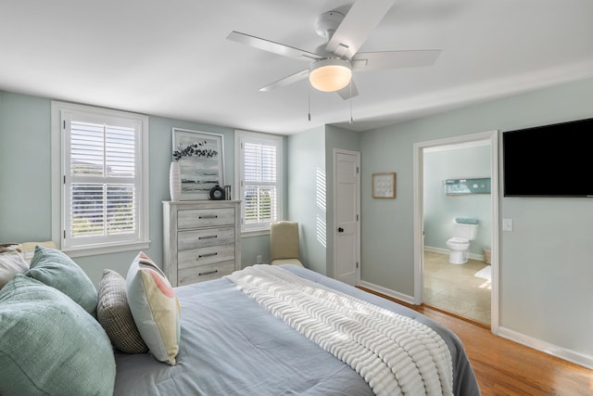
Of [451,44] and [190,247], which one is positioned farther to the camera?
[190,247]

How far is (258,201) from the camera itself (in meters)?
4.34

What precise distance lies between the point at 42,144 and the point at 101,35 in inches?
69.7

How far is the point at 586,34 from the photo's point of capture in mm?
1705

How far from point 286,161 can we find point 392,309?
3290 millimetres

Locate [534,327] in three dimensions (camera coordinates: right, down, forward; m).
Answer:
(2.30, 1.26, 2.65)

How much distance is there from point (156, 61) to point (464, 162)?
20.1 feet

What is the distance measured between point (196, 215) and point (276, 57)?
218 cm

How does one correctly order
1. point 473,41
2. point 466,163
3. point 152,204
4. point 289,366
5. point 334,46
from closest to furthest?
point 289,366 → point 334,46 → point 473,41 → point 152,204 → point 466,163

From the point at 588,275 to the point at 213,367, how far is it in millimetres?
3123

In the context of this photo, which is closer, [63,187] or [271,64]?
[271,64]

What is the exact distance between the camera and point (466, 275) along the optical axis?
15.9 feet

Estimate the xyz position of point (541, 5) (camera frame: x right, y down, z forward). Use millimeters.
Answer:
(1292, -1016, 1439)

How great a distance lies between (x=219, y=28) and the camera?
5.33ft

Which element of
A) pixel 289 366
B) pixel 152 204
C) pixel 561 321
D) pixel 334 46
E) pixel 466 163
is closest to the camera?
pixel 289 366

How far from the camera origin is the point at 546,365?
93.3 inches

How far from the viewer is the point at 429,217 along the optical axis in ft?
21.9

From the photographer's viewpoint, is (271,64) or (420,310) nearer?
(271,64)

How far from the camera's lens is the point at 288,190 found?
4.59 m

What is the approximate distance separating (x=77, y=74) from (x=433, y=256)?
6826mm

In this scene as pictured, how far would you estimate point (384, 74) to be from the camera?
2.26m

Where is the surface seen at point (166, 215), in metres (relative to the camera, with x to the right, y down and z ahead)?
(-1.60, 0.22, 3.36)

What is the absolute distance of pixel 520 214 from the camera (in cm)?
274
